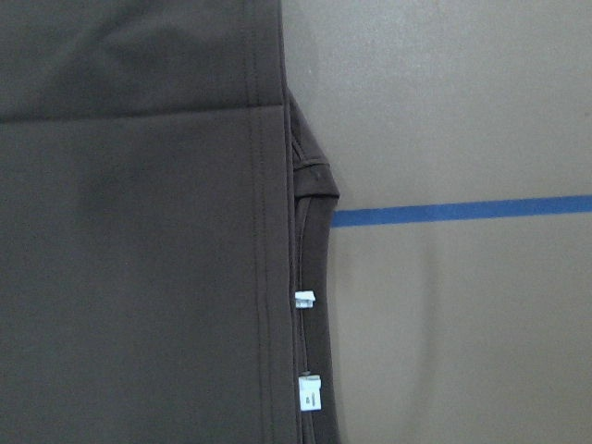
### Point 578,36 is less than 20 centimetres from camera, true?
No.

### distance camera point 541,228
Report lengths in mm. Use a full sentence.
The z-distance from the camera to point 541,228 is 249 millimetres.

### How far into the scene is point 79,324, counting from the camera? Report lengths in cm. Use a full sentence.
Point 79,324 lies at roughly 25.7 centimetres from the camera.

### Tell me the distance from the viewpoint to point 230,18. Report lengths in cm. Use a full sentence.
Point 230,18 lies at roughly 25.3 centimetres from the camera.

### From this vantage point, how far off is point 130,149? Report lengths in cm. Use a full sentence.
The range from the camera to point 130,149 is 25.7 centimetres.

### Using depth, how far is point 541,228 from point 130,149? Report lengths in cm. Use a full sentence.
distance from point 541,228 to point 130,149 is roughly 24.7 centimetres

